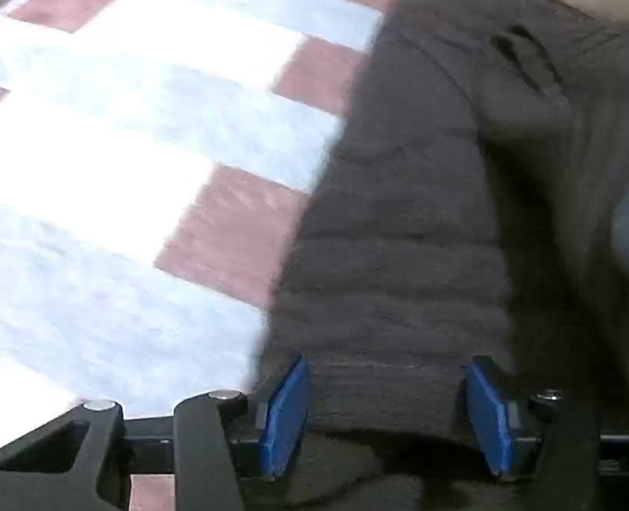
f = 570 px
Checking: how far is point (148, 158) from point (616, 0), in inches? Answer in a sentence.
The distance of point (148, 158) from point (616, 0) is about 17.4 in.
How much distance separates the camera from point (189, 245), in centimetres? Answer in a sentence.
Looking through the camera, point (189, 245) is about 24.4 cm away.
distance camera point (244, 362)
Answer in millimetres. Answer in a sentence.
In camera coordinates, point (244, 362) has a depth of 216 mm.
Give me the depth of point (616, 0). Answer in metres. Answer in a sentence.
The distance between the lens and point (616, 0) is 0.445 m.
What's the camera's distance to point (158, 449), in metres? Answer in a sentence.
From where the picture was taken, point (158, 449) is about 0.094 m away.
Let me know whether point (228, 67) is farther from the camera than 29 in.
No
